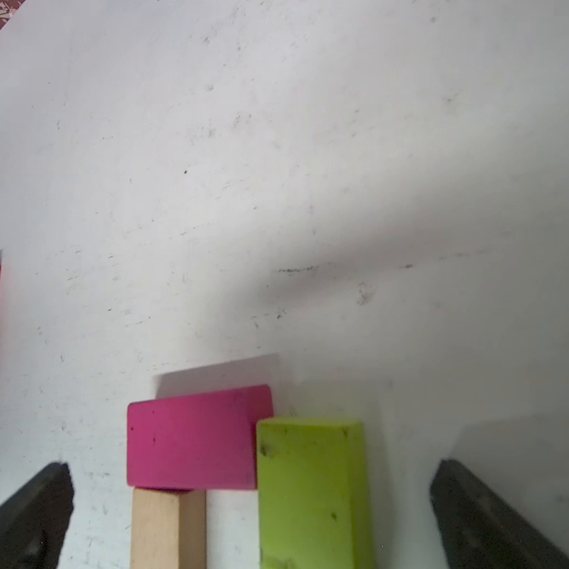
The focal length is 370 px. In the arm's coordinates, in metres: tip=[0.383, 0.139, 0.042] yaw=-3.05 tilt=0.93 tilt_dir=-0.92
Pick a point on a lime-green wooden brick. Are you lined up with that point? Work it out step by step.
Lime-green wooden brick: pixel (310, 510)
Spot straight below the gripper: (286, 471)
Error right in the picture ~ 0.007 m
Error up in the picture ~ -0.009 m
Picture right, in the arm's axes = (cos(yaw), sin(yaw)) = (cos(-3.05), sin(-3.05)) = (-0.996, -0.091)
Picture up, in the arm's axes = (-sin(yaw), cos(yaw)) = (0.091, -0.996)
Move = error right * picture right + error up * picture up = 0.007 * (-0.996, -0.091) + (-0.009) * (0.091, -0.996) = (-0.008, 0.008) m
Goal = tip + move = (0.383, 0.139) + (-0.008, 0.008) = (0.375, 0.147) m
Distance to move = sqrt((-0.008)**2 + 0.008**2) = 0.011 m
Lined up (within 0.02 m)? 0.011 < 0.02, so yes
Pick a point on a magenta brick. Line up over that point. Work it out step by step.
Magenta brick: pixel (196, 438)
Spot straight below the gripper: (286, 471)
Error right in the picture ~ -0.035 m
Error up in the picture ~ 0.005 m
Picture right, in the arm's axes = (cos(yaw), sin(yaw)) = (cos(-3.05), sin(-3.05)) = (-0.996, -0.091)
Picture up, in the arm's axes = (-sin(yaw), cos(yaw)) = (0.091, -0.996)
Move = error right * picture right + error up * picture up = -0.035 * (-0.996, -0.091) + 0.005 * (0.091, -0.996) = (0.035, -0.002) m
Goal = tip + move = (0.383, 0.139) + (0.035, -0.002) = (0.418, 0.137) m
Distance to move = sqrt(0.035**2 + (-0.002)**2) = 0.035 m
Lined up to begin with (within 0.02 m)? 0.035 >= 0.02, so no
